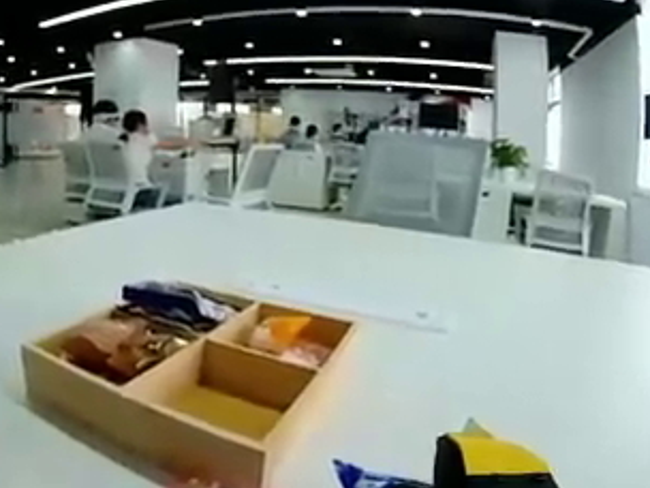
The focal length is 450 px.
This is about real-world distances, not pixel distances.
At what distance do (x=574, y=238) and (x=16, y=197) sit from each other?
5.324m

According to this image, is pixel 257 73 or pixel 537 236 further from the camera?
pixel 257 73

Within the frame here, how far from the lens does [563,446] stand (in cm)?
30.0

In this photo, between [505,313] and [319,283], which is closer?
[505,313]

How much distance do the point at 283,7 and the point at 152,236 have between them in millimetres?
4854

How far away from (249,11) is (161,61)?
124.0 cm

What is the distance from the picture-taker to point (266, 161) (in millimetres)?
2705

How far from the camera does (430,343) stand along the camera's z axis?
47.9cm

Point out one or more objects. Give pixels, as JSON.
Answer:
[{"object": "shallow wooden tray", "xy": [191, 405]}, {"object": "large white table", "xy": [638, 356]}]

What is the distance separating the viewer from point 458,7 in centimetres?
453.0

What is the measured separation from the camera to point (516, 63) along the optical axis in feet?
16.242

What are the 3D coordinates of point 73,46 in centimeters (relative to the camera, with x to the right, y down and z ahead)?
(-292.7, -246.5, 448.0)

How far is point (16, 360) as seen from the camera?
32.4 centimetres

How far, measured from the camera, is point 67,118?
4450mm

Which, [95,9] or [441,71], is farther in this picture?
[441,71]

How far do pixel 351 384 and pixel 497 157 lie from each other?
3612 mm

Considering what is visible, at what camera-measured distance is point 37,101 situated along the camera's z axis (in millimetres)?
4304

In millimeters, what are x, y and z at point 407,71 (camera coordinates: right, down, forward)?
(1169, -2197, 5560)
